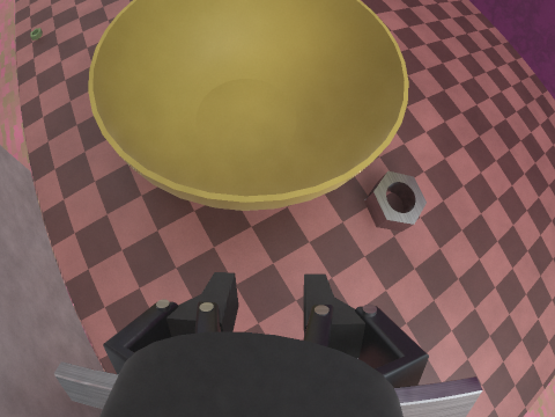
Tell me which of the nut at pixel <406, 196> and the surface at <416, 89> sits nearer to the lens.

The nearer one is the nut at pixel <406, 196>.

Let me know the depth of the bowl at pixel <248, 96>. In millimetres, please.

Depth: 265 mm.

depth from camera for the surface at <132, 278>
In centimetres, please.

Looks like 21.5 cm.

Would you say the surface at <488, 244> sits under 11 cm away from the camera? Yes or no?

no

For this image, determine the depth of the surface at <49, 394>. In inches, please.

19.0 in or so.

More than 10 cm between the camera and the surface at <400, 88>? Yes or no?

yes

